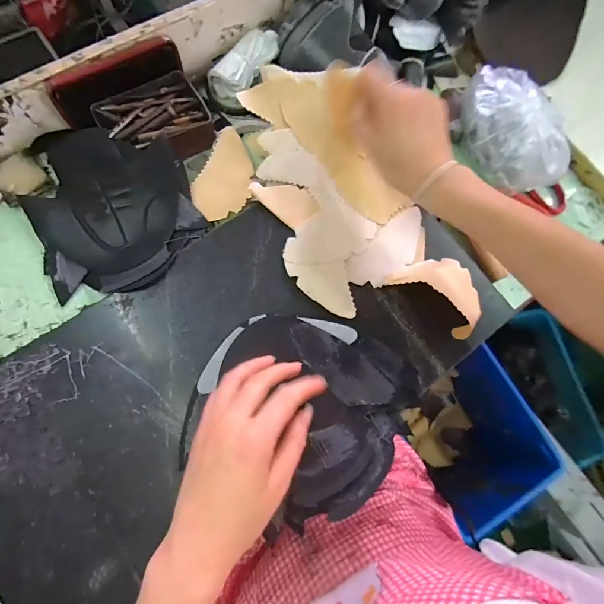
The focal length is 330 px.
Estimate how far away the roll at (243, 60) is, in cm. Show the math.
Edges: (276, 32), (213, 96)
True size: about 12.5 cm
Size in pixels = sqrt((276 - 213)^2 + (96 - 32)^2) = 90 px
Depth = focal length * true size / size in pixels = 330 * 12.5 / 90 = 45.8 cm
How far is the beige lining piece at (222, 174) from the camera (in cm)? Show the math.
Edges: (245, 145), (206, 219)
True size: about 10.9 cm
Size in pixels = sqrt((245 - 206)^2 + (219 - 145)^2) = 84 px
Depth = focal length * true size / size in pixels = 330 * 10.9 / 84 = 42.8 cm
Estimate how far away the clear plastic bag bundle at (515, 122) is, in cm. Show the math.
Edges: (514, 68), (514, 194)
True size: about 16.8 cm
Size in pixels = 194 - 68 = 126 px
Depth = focal length * true size / size in pixels = 330 * 16.8 / 126 = 44.0 cm
